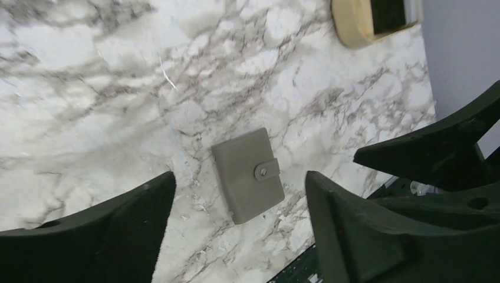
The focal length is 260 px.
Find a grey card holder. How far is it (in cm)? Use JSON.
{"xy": [245, 160], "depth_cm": 31.9}
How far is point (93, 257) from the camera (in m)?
0.070
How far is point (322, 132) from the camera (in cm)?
40.9
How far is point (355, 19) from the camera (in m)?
0.383
